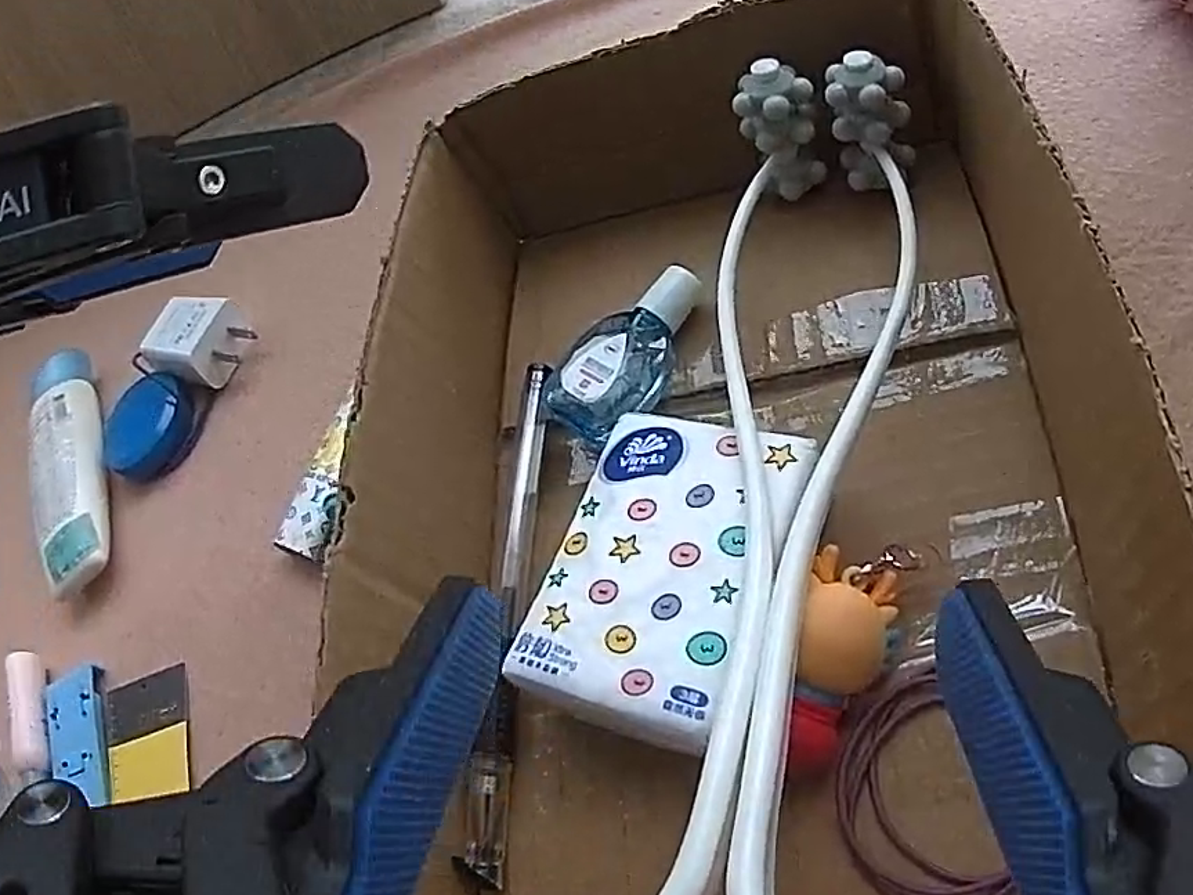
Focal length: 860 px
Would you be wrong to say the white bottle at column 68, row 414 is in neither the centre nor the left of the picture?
yes
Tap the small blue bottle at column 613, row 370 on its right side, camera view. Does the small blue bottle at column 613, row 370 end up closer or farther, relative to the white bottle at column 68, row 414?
closer
